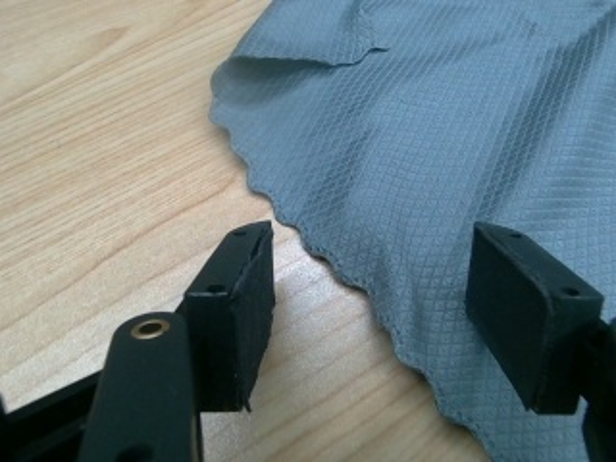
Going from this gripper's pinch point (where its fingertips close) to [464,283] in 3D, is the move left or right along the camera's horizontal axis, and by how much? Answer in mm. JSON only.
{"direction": "right", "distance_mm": 20}

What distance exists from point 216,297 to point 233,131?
0.077m

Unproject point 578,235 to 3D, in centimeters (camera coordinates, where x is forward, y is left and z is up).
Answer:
(9.9, -6.7, -0.1)

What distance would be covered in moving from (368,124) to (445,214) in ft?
0.128

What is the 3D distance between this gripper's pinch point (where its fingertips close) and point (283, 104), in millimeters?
58

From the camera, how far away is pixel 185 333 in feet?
0.211

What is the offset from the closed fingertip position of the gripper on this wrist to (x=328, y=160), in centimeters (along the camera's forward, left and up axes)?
(0.4, 1.0, 2.7)

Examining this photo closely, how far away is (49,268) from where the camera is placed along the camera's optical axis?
118 millimetres

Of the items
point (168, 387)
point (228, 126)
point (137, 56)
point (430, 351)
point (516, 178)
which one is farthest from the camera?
point (137, 56)

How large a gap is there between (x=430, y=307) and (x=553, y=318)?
0.101 ft

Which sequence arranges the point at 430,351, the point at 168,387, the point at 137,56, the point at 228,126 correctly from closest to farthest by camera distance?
the point at 168,387 → the point at 430,351 → the point at 228,126 → the point at 137,56

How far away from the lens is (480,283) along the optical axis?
3.34 inches

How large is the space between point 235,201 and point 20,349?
0.215 feet

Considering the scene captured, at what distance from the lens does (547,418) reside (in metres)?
0.078

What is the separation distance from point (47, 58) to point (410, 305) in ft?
0.544

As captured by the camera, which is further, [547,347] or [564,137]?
[564,137]

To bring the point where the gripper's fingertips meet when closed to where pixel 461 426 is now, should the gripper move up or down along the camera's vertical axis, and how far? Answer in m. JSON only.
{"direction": "down", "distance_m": 0.032}

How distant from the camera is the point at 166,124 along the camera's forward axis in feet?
0.474

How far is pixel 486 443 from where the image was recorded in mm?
77

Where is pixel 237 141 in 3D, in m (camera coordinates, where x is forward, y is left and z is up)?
(0.131, 0.021, 0.028)

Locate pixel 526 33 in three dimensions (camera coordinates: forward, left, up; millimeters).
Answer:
(158, -86, 77)

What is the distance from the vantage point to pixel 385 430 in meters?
0.092

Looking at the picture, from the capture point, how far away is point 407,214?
10.3 centimetres

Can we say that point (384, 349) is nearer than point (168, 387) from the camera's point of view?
No

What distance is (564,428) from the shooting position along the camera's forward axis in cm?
7.7

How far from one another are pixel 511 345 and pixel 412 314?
0.86 inches

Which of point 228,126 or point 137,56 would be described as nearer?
point 228,126
